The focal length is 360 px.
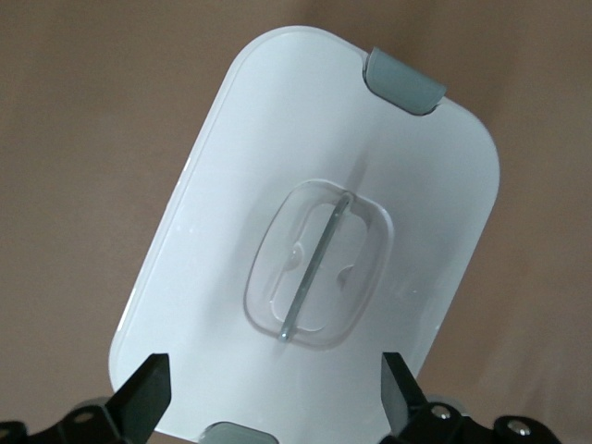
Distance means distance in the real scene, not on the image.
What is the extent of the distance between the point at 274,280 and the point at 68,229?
0.253 metres

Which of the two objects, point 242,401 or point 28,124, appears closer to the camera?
point 242,401

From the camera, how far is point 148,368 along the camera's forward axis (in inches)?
5.26

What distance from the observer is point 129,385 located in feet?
0.400

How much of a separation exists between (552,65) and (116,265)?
23.00 inches

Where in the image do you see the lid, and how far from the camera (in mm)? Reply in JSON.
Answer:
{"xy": [231, 212], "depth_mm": 259}

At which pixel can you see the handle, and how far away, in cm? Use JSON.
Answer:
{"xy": [314, 265], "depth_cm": 28.0}

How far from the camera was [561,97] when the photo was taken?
1.516ft

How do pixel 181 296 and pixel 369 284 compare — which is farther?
pixel 369 284

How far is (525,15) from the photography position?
43.8 cm

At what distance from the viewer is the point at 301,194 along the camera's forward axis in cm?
26.9

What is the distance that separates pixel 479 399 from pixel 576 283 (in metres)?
0.214

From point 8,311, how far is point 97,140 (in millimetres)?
205

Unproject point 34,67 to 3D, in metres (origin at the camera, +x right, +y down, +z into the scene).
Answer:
(-0.267, -0.160, 0.359)

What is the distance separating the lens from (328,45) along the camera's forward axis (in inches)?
9.53

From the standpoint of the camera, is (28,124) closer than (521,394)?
Yes

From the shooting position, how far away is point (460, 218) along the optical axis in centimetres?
28.7

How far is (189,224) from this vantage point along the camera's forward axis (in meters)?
0.255

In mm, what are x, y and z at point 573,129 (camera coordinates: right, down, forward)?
(364, -129, 471)
